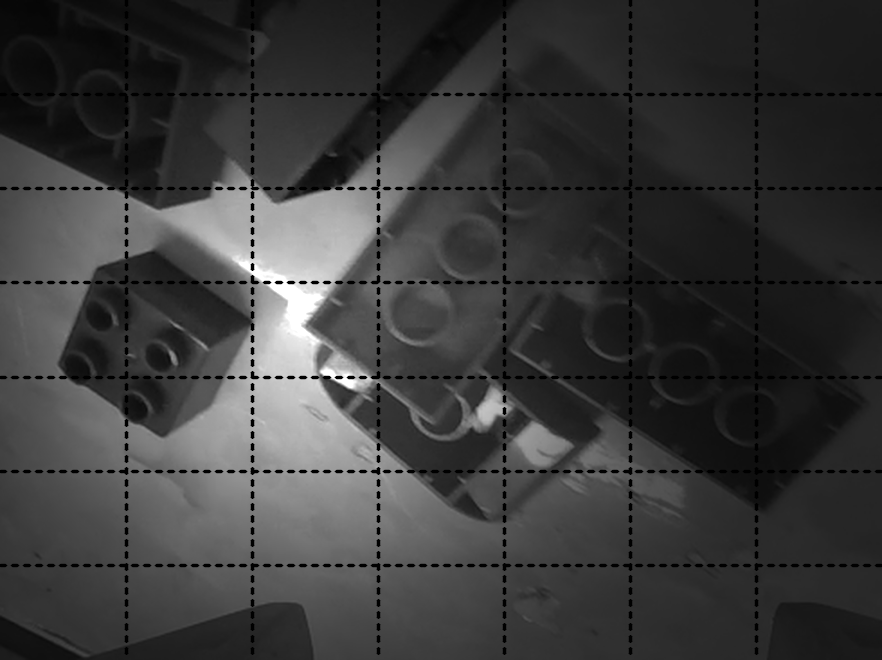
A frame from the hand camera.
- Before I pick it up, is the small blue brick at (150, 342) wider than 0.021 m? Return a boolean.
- True
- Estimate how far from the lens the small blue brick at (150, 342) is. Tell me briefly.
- Approximately 0.160 m.
